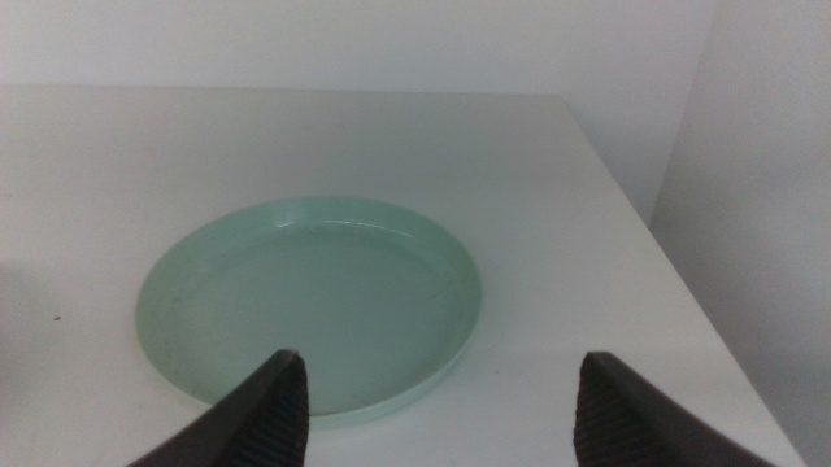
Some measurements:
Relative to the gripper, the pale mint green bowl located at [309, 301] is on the left.
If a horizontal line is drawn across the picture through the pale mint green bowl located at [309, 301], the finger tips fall below it.
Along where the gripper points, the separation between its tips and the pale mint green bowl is 206 mm.
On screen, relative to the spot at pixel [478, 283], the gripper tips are lower.
